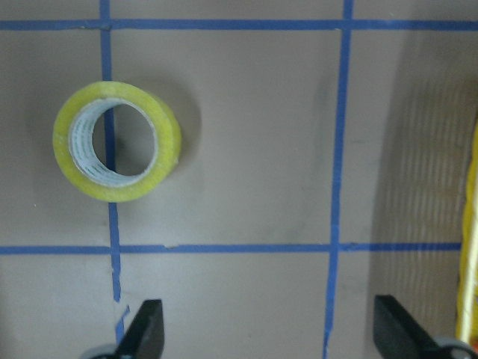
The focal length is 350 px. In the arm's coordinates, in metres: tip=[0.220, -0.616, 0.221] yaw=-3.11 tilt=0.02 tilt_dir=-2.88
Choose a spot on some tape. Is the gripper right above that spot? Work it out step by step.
Tape: pixel (80, 164)
Going straight down, the gripper lands at: (249, 212)
Offset right in the image ≈ -0.159 m
Offset up in the image ≈ 0.060 m
Image right, in the arm's axes = (cos(yaw), sin(yaw)) = (cos(-3.11), sin(-3.11)) = (-1.000, -0.032)
Image up, in the arm's axes = (-sin(yaw), cos(yaw)) = (0.032, -1.000)
Move = offset right × image right + offset up × image up = -0.159 × (-1.000, -0.032) + 0.060 × (0.032, -1.000) = (0.161, -0.055) m
Goal = tip + move = (0.220, -0.616) + (0.161, -0.055) = (0.381, -0.671) m
Distance to move = √(0.161² + (-0.055)²) = 0.170 m
Lined up (within 0.02 m)? 0.170 ≥ 0.02, so no
